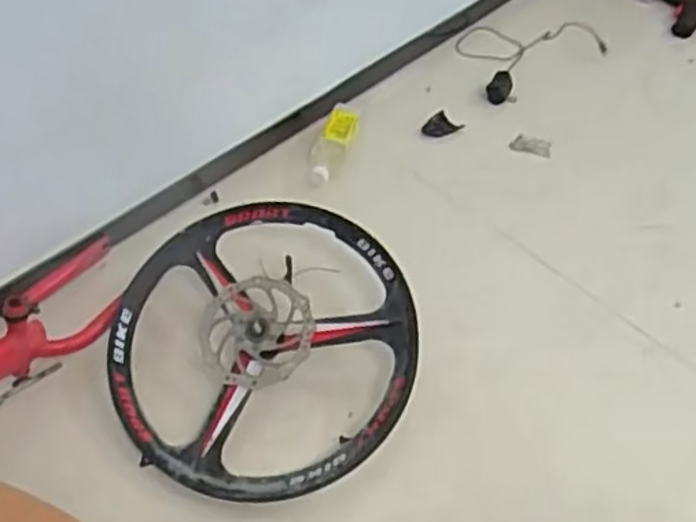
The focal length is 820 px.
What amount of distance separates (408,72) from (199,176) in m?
0.466

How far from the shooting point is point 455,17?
1.642m

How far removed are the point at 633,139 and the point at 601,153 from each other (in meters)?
0.067

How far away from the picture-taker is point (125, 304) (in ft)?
3.748

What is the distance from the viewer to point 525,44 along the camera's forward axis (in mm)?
1662

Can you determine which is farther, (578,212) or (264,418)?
(578,212)

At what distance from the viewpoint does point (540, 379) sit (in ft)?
3.822

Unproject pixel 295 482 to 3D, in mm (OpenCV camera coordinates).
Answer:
(-65, 271, 1010)

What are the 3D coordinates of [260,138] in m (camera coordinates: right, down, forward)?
(-0.157, -0.218, 1.445)

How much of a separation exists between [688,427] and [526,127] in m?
0.609

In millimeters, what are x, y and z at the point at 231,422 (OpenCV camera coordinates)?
(-151, 207, 1054)

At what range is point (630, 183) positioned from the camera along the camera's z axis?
4.501 feet

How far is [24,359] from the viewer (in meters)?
1.103

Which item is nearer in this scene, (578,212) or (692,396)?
(692,396)

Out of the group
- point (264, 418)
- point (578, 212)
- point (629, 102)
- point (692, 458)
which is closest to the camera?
point (692, 458)

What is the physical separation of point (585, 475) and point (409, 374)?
0.255m

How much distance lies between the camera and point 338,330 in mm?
1092

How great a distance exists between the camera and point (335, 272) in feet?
4.063

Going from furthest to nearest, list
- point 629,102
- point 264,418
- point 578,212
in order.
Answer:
point 629,102
point 578,212
point 264,418

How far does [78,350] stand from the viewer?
1110 millimetres

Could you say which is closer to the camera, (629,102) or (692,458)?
(692,458)

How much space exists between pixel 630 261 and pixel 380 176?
1.388 ft

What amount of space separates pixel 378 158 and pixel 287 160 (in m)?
0.166
